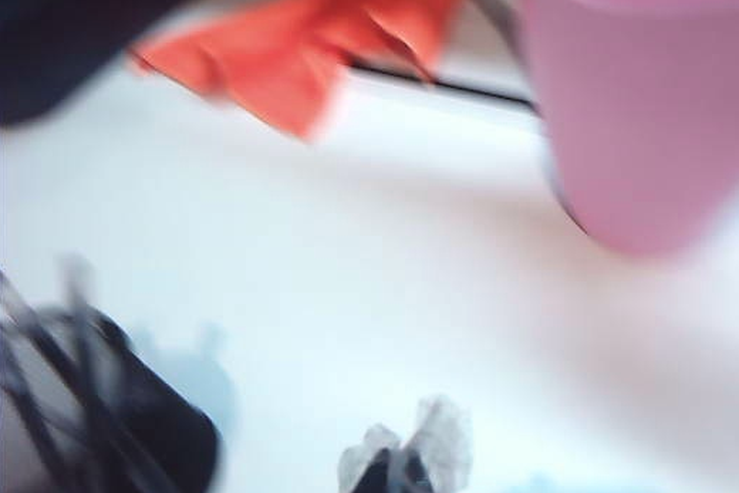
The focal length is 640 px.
Operator: Checking alignment with the pen basket @ <95, 455>: does the arm go left or right? Use a full sentence.
Robot: Measured against the claw, the pen basket @ <95, 455> lies left.
Operator: fingertips to the pen basket @ <95, 455>, forward component along the tool axis only, in cm? Use a full sentence.
Robot: The forward distance from the fingertips along the approach axis to the pen basket @ <95, 455> is 10.3 centimeters.
